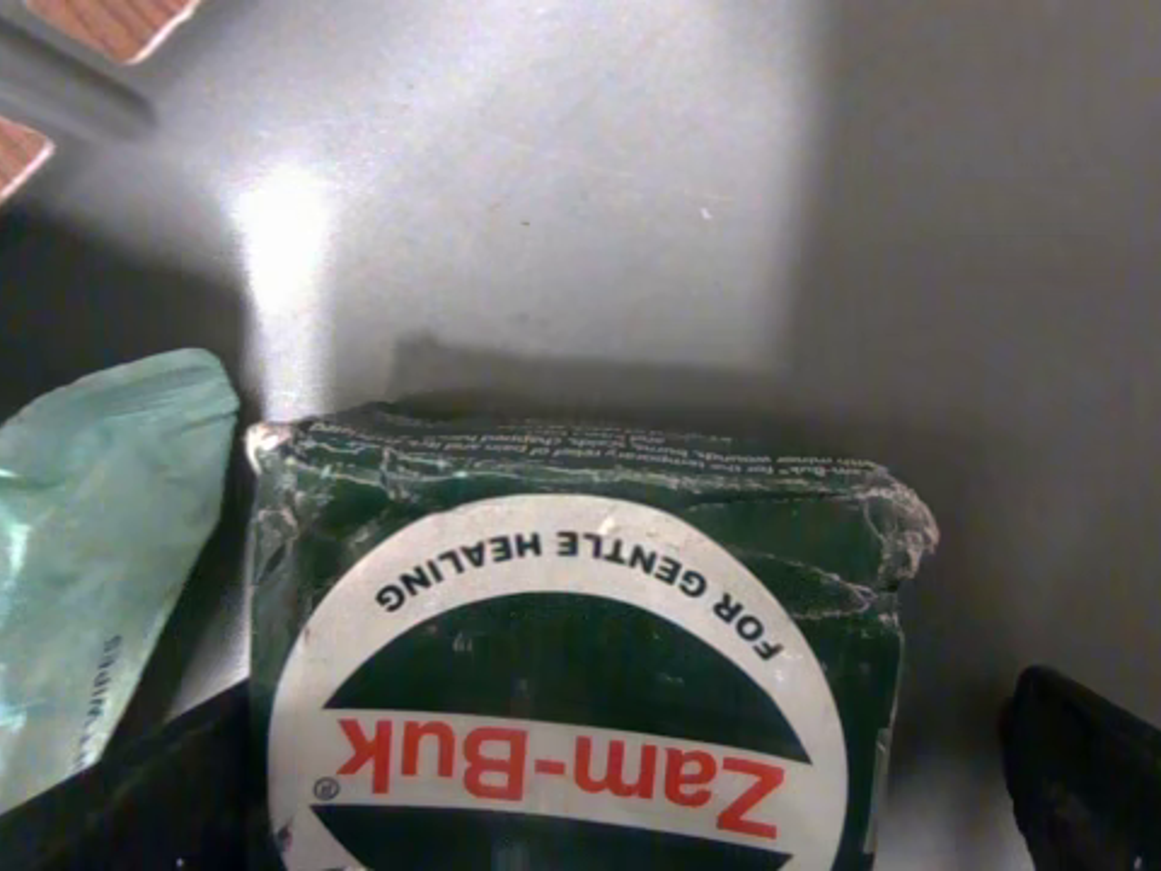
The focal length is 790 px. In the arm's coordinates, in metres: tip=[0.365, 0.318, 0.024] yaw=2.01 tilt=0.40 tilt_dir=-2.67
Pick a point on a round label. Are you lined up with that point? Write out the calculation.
Round label: pixel (552, 688)
Going straight down, the gripper lands at: (643, 715)
Gap right in the image ≈ -0.007 m
Gap up in the image ≈ 0.012 m
Image right, in the arm's axes = (cos(yaw), sin(yaw)) = (cos(2.01), sin(2.01)) = (-0.425, 0.905)
Image up, in the arm's axes = (-sin(yaw), cos(yaw)) = (-0.905, -0.425)
Move = gap right × image right + gap up × image up = -0.007 × (-0.425, 0.905) + 0.012 × (-0.905, -0.425) = (-0.008, -0.011) m
New position = tip + move = (0.365, 0.318) + (-0.008, -0.011) = (0.357, 0.307) m
Length of the move = √((-0.008)² + (-0.011)²) = 0.014 m
Lined up (within 0.02 m)? 0.014 < 0.02, so yes
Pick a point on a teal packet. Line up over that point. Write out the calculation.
Teal packet: pixel (47, 516)
Going straight down, the gripper lands at: (643, 715)
Gap right in the image ≈ -0.055 m
Gap up in the image ≈ 0.027 m
Image right, in the arm's axes = (cos(yaw), sin(yaw)) = (cos(2.01), sin(2.01)) = (-0.425, 0.905)
Image up, in the arm's axes = (-sin(yaw), cos(yaw)) = (-0.905, -0.425)
Move = gap right × image right + gap up × image up = -0.055 × (-0.425, 0.905) + 0.027 × (-0.905, -0.425) = (-0.001, -0.061) m
New position = tip + move = (0.365, 0.318) + (-0.001, -0.061) = (0.364, 0.257) m
Length of the move = √((-0.001)² + (-0.061)²) = 0.061 m
Already lined up (within 0.02 m)? 0.061 ≥ 0.02, so no
